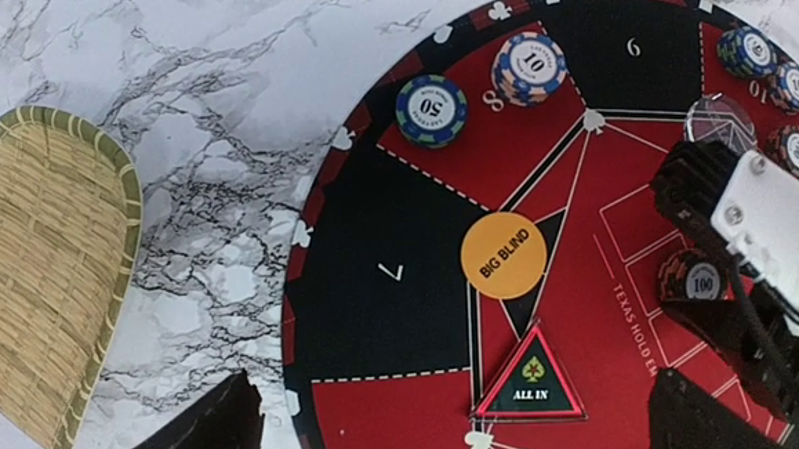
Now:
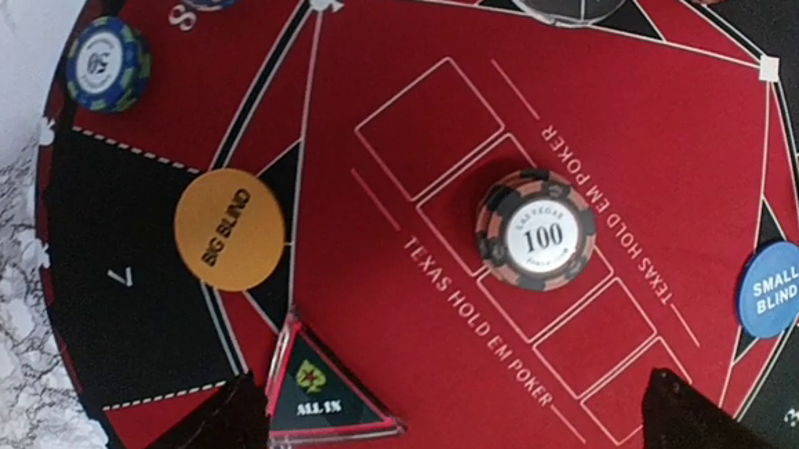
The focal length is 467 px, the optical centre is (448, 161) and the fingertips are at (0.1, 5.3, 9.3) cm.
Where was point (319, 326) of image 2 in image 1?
[548, 334]
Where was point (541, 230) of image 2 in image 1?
[703, 280]
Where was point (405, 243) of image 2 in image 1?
[614, 287]
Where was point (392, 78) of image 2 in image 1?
[625, 184]
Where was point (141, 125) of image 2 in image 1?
[446, 164]
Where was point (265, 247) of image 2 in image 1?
[529, 273]
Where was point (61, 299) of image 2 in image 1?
[310, 277]
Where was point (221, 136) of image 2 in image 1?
[511, 190]
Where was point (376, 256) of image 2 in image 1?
[595, 293]
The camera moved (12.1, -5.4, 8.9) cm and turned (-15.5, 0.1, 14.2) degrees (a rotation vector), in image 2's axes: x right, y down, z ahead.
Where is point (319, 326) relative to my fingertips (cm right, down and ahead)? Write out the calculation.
Same point in image 1: (548, 334)
Lens distortion: too large to triangulate
Estimated depth ≈ 17.3 cm
Right of the camera ≈ -5.1 cm
Down from the camera ≈ 6.6 cm
From the fingertips = (right, down, depth) - fingertips = (-5.1, 6.6, 17.3) - (0.1, 5.3, 9.3) = (-5.2, 1.3, 8.0) cm
Would closing now pinch that exact spot? no
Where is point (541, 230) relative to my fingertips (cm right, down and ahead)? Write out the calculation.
Same point in image 1: (703, 280)
Lens distortion: too large to triangulate
Estimated depth ≈ 16.1 cm
Right of the camera = (x - centre x) × depth / focal length = (541 - 448) × 16.1 / 467 = 3.2 cm
Down from the camera = (y - centre y) × depth / focal length = (230 - 161) × 16.1 / 467 = 2.4 cm
From the fingertips = (right, down, depth) - fingertips = (3.2, 2.4, 16.1) - (0.1, 5.3, 9.3) = (3.1, -2.9, 6.8) cm
Would closing now pinch that exact spot? no
